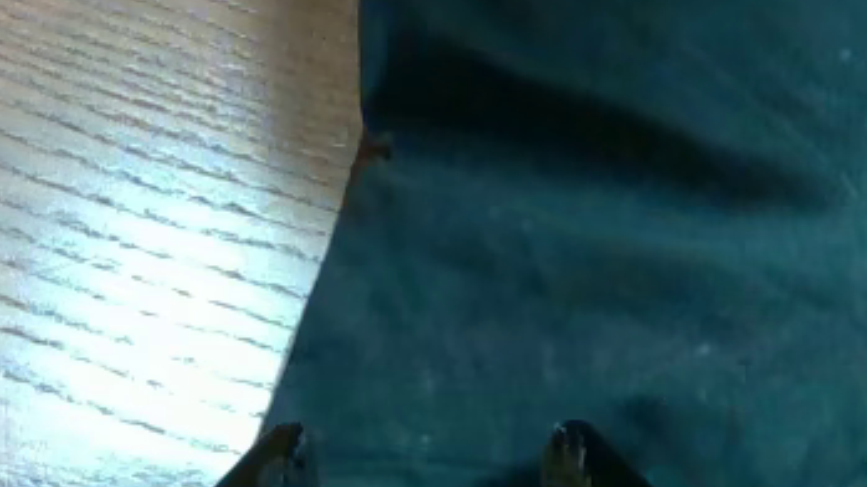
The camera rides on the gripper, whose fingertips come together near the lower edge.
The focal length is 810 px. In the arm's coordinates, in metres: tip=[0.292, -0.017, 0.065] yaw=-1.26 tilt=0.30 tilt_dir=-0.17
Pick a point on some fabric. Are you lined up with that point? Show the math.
Fabric: at (783, 217)
Going straight down, the gripper lands at: (377, 268)
Error right in the picture: about 0.090 m
Error up in the picture: about 0.010 m
Picture right, in the arm's axes = (cos(yaw), sin(yaw)) = (cos(-1.26), sin(-1.26)) = (0.306, -0.952)
Picture up, in the arm's axes = (-sin(yaw), cos(yaw)) = (0.952, 0.306)
Move = error right * picture right + error up * picture up = 0.090 * (0.306, -0.952) + 0.010 * (0.952, 0.306) = (0.037, -0.083) m
New position = tip + move = (0.292, -0.017) + (0.037, -0.083) = (0.329, -0.100) m
Length of the move = sqrt(0.037^2 + (-0.083)^2) = 0.091 m
Lined up (within 0.02 m)? 0.091 >= 0.02, so no
